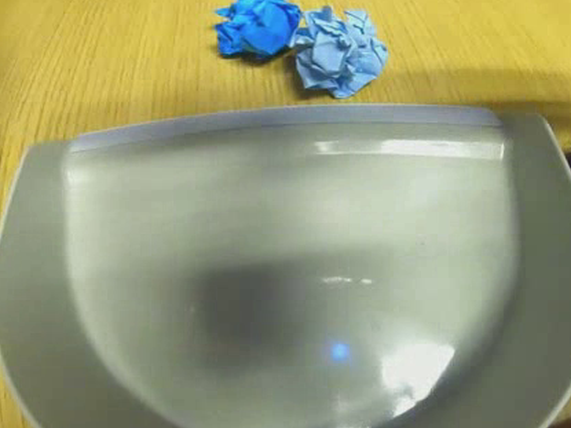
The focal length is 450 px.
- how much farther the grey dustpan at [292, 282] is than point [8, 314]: 39 mm
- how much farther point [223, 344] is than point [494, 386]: 27 mm
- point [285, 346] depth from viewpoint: 157 mm
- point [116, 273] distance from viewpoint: 167 mm
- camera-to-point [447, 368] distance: 149 mm
